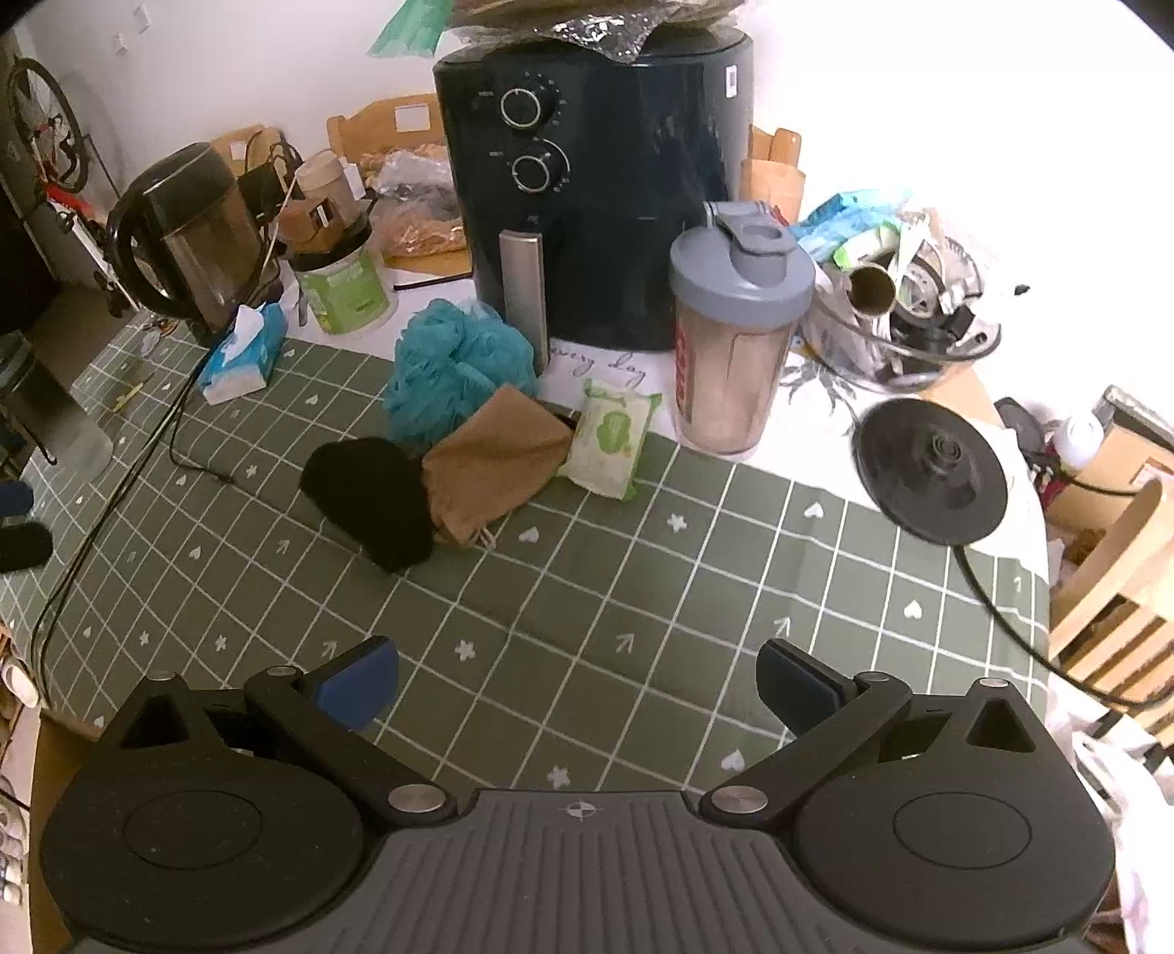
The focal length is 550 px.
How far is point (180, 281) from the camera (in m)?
0.488
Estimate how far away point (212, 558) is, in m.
0.401
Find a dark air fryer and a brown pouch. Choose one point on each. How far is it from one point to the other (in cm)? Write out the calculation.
Dark air fryer: at (593, 153), depth ≈ 31.8 cm
Brown pouch: at (503, 455), depth ≈ 39.7 cm
Gap in the image plane ≈ 21.2 cm
Depth gap = 39.7 − 31.8 = 7.9 cm
Distance = √(gap in the image plane² + depth gap²) = √(21.2² + 7.9²) = 22.6 cm
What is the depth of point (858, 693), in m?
0.095
